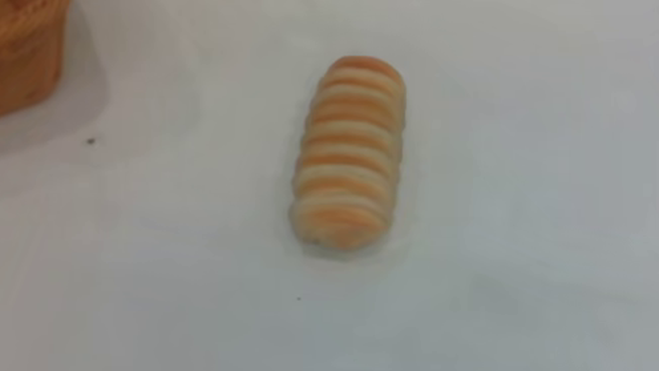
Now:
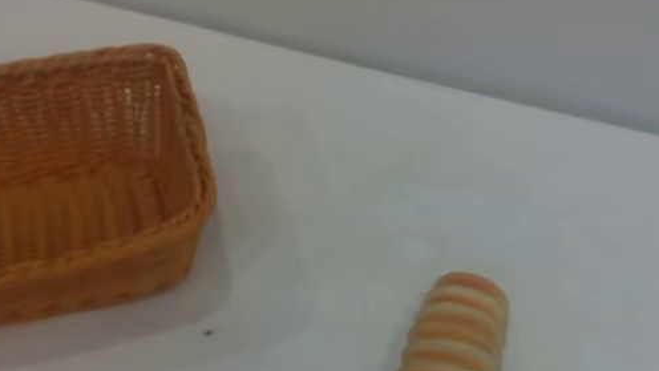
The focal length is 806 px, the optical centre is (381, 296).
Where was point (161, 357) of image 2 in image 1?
[42, 168]
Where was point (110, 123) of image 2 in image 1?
out of view
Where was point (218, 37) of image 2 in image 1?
out of view
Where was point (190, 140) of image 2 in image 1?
out of view
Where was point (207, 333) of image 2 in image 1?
[89, 141]
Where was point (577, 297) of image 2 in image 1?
[474, 76]
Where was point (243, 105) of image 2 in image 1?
out of view
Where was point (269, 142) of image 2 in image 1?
out of view
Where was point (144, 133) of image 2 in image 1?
out of view
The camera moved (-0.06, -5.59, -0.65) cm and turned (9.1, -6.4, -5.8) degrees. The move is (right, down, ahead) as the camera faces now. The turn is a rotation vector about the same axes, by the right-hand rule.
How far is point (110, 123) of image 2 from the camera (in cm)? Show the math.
Match in image 1: out of view, so can't triangulate
Depth by eye ≈ 60.5 cm
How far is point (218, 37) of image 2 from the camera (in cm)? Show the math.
Match in image 1: out of view, so can't triangulate
Depth by eye ≈ 78.2 cm
